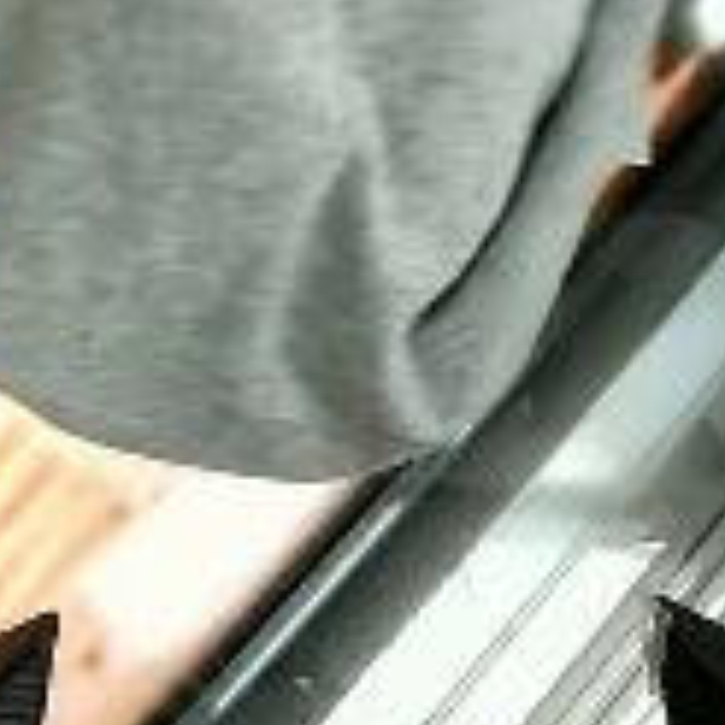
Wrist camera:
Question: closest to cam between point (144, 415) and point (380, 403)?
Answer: Point (144, 415)

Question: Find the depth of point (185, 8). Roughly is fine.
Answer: 0.31 m

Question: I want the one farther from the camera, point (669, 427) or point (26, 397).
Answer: Point (669, 427)

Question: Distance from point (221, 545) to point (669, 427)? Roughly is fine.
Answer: 0.17 m

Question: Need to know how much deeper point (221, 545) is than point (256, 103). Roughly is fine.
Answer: 0.05 m

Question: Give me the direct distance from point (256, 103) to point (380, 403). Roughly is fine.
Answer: 0.11 m

